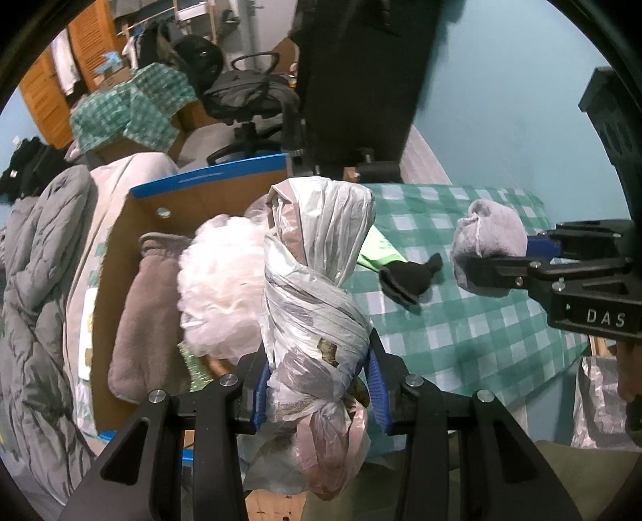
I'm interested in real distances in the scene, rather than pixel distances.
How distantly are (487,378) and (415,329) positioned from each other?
137 mm

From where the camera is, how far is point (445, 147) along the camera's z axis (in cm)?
77.6

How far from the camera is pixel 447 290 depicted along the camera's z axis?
0.32 m

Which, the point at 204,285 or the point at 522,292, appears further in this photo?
the point at 522,292

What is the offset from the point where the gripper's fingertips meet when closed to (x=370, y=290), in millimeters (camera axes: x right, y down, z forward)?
(66, -9, 182)

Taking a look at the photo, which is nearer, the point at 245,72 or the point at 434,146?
the point at 434,146

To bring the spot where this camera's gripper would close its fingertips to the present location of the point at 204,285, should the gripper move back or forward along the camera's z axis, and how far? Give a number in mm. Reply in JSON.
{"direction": "forward", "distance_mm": 63}

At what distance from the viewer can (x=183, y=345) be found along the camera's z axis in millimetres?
210

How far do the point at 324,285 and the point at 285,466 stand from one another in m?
0.08

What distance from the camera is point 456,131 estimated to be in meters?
0.68

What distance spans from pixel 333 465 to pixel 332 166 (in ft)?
4.37

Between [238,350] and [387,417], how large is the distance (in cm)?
18.3

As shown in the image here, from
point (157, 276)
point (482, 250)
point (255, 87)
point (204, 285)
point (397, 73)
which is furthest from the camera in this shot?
point (255, 87)

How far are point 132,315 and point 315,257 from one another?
9.04 inches

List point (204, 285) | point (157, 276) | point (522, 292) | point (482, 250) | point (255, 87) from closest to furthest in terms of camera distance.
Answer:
point (482, 250)
point (204, 285)
point (157, 276)
point (522, 292)
point (255, 87)

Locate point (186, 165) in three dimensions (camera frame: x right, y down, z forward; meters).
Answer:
(-0.918, -0.725, 1.416)

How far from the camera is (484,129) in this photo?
1.781 ft

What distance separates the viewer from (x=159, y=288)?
22.7 cm

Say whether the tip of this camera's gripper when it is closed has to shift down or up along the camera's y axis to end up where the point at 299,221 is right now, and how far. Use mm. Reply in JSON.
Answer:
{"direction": "up", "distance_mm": 52}

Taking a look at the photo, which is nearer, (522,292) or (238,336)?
(238,336)

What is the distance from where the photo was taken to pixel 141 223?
27.8 cm

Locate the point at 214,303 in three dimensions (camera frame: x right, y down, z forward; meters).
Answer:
(-0.091, 0.029, 0.200)

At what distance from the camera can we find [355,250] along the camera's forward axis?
3.61 inches

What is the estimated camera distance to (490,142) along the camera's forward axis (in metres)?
0.54

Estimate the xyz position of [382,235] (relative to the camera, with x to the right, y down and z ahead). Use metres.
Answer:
(0.090, -0.049, 0.340)

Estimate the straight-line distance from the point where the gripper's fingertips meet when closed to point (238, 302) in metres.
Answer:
0.10

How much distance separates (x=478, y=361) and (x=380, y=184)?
12.40 inches
